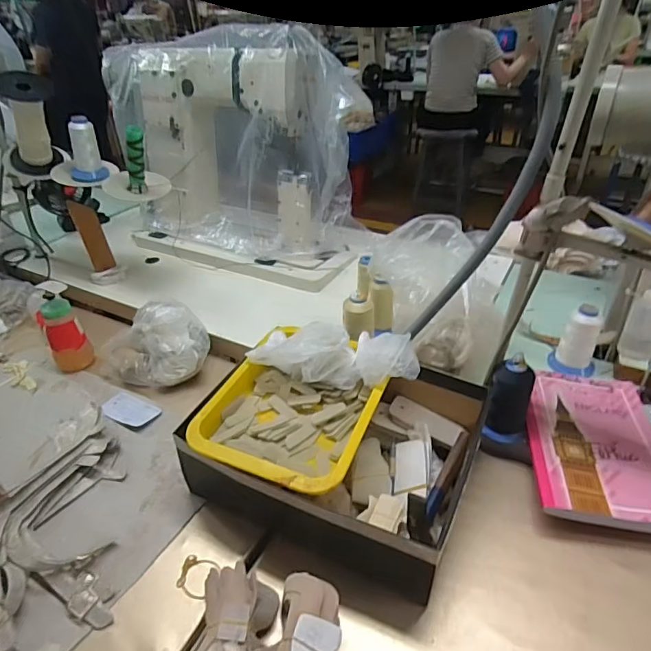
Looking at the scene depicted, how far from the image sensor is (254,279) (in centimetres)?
96.5

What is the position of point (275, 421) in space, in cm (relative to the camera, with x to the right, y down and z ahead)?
(-6.5, 12.3, 59.8)

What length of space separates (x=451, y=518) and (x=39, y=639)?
465 mm

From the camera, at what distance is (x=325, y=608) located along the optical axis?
459mm

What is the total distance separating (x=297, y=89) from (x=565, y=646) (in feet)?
3.079

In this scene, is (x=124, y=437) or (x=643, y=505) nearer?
(x=643, y=505)

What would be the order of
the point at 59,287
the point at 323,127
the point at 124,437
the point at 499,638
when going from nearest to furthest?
the point at 499,638
the point at 124,437
the point at 59,287
the point at 323,127

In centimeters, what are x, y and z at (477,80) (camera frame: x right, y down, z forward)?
(80.7, -130.2, 248.0)

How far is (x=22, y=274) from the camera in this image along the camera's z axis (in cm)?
110.4

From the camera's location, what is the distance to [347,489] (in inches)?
22.10

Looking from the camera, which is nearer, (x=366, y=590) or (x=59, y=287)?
(x=366, y=590)

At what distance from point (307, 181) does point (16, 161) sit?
1.891ft

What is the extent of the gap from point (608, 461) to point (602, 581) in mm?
143

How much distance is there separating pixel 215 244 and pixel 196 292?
162mm

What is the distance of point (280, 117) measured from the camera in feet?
3.049

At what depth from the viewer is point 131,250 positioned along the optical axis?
1.117m

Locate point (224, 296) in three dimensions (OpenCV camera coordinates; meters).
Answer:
(-0.206, -0.059, 0.952)

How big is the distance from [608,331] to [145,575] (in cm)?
75.8

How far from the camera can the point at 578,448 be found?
0.600 meters

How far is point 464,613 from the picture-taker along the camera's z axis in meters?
0.490

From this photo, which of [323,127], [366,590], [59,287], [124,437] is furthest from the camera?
[323,127]

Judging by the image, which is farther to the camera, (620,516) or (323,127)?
(323,127)

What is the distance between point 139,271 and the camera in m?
1.021
